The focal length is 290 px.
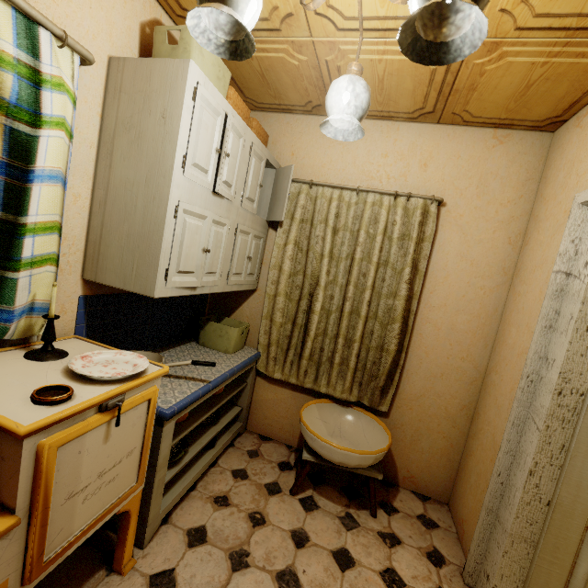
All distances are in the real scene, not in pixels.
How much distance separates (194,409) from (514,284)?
247 cm

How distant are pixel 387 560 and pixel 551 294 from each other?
6.00 ft

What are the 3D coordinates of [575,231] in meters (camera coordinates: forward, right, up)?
(1.52, 1.45, 0.32)

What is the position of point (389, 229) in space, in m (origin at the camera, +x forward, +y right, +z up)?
(2.31, 0.75, 0.51)

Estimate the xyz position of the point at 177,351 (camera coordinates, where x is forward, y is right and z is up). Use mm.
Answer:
(2273, -899, -444)

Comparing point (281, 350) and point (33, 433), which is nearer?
point (33, 433)

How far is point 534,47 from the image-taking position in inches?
56.7

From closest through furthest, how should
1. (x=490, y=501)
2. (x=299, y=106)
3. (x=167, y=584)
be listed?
(x=167, y=584) < (x=490, y=501) < (x=299, y=106)

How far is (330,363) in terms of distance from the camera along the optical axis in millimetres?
2484

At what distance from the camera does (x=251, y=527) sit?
1832mm

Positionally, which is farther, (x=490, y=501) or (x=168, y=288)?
(x=490, y=501)

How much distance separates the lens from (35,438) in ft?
2.88

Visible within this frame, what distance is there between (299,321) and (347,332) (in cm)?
43

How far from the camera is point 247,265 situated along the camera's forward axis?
2.36 m

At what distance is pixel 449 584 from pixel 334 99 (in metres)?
2.68

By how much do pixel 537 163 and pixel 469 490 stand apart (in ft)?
7.80

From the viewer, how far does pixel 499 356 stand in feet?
6.92

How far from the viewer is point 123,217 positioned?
4.86 feet

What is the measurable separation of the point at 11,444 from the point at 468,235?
2.72m

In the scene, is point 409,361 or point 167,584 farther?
point 409,361

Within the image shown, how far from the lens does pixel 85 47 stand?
135 cm

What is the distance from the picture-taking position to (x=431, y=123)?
89.8 inches

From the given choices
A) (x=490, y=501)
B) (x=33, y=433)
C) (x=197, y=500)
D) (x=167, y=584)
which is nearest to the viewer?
(x=33, y=433)
